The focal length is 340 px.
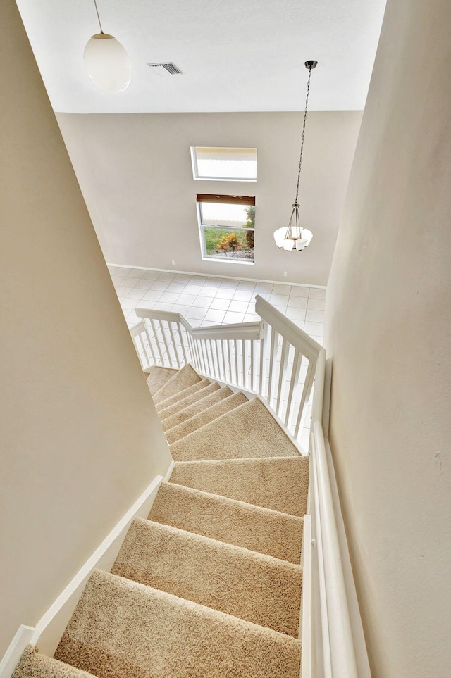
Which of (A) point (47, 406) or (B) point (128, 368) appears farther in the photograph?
(B) point (128, 368)

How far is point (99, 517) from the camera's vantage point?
1.25 meters

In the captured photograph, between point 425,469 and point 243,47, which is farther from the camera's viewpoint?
point 243,47

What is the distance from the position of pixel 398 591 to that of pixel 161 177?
256 inches

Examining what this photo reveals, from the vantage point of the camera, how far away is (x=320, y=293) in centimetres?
638

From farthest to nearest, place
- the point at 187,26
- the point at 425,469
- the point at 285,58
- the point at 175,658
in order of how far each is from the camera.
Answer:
the point at 285,58
the point at 187,26
the point at 175,658
the point at 425,469

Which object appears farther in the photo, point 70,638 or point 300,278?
point 300,278

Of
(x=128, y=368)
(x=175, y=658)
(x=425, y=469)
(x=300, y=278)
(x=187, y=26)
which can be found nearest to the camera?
(x=425, y=469)

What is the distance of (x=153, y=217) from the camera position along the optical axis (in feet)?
21.6

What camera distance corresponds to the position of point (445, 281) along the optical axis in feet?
1.69

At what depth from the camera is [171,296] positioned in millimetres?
6637

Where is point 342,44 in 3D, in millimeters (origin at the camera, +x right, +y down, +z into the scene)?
(883, -2231, 2574)

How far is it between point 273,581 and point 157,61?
3.88 metres

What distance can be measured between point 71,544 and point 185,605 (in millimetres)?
422

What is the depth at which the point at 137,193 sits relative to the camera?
6348 mm

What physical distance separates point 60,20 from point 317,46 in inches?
75.0

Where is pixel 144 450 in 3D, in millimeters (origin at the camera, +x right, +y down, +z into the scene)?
(-377, 520, 1587)

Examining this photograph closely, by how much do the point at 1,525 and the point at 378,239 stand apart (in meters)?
1.28

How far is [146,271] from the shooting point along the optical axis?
24.2ft

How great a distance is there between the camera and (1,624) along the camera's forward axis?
2.74 feet

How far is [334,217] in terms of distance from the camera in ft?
18.2

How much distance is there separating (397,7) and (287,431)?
2.20 m

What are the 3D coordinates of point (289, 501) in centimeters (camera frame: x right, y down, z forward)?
(33, 85, 177)
